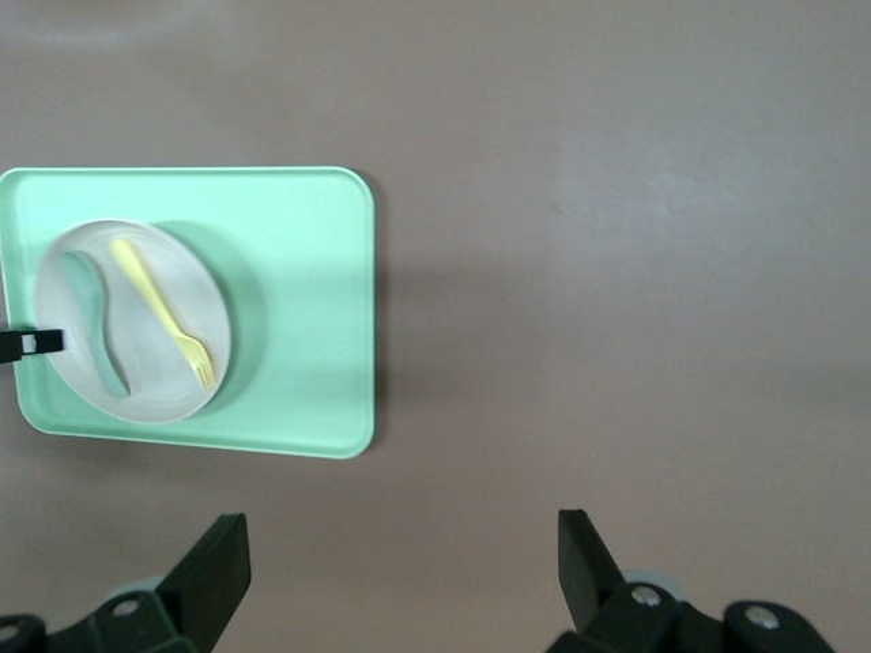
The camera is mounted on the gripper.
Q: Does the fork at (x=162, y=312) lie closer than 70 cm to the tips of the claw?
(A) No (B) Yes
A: (B)
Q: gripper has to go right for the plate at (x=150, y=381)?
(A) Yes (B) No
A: (B)
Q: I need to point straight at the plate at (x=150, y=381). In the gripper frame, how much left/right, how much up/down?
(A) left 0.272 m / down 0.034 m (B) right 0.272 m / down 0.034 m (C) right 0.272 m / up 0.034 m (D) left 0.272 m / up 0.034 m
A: (A)
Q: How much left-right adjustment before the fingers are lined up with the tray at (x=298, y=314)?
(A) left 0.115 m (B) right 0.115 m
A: (A)
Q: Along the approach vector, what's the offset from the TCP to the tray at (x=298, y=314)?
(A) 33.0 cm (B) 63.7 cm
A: (A)
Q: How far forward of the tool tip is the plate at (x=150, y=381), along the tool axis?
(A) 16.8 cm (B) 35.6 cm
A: (B)
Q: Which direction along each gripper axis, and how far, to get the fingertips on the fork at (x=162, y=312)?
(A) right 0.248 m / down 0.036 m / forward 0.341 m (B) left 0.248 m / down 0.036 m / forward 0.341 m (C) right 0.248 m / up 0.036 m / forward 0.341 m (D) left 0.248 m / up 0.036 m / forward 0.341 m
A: (D)
